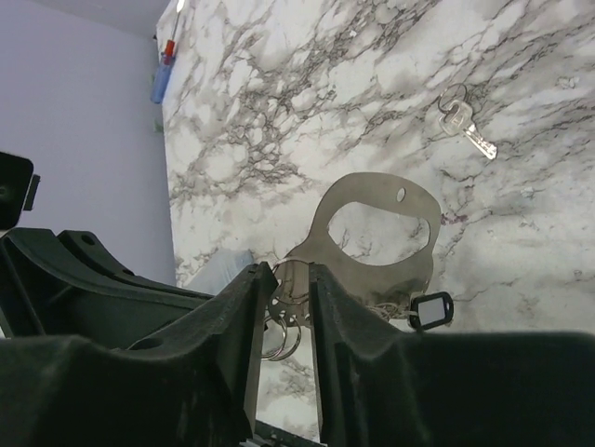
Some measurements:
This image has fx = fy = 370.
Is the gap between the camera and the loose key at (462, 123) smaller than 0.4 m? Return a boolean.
True

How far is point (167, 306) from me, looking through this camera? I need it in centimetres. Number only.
15.9

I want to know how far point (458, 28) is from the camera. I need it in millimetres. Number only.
268

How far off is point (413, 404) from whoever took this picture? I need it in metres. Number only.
0.029

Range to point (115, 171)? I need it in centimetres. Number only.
68.3

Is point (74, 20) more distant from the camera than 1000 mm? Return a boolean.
False

